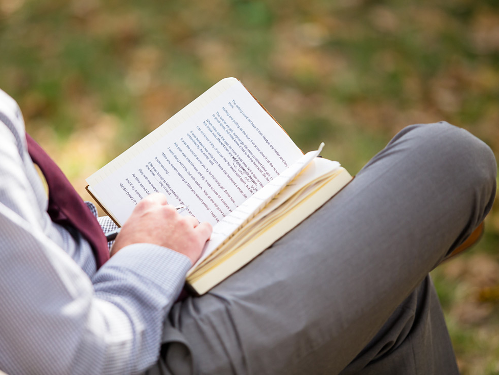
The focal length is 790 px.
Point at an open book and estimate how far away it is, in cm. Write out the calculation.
Location: (223, 177)
Edges: (93, 174), (342, 185)
Span in the image = sqrt((342 - 93)**2 + (185 - 174)**2) = 249 px
Real span ~ 31.3 cm
Depth = focal length * real span / span in the image = 790 * 31.3 / 249 = 99.3 cm
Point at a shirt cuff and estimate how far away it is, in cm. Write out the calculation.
Location: (145, 270)
Edges: (95, 273), (191, 266)
Span in the image = sqrt((191 - 95)**2 + (273 - 266)**2) = 96 px
Real span ~ 10.5 cm
Depth = focal length * real span / span in the image = 790 * 10.5 / 96 = 86.4 cm
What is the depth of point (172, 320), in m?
0.884
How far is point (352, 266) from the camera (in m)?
0.880
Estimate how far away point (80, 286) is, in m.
0.805
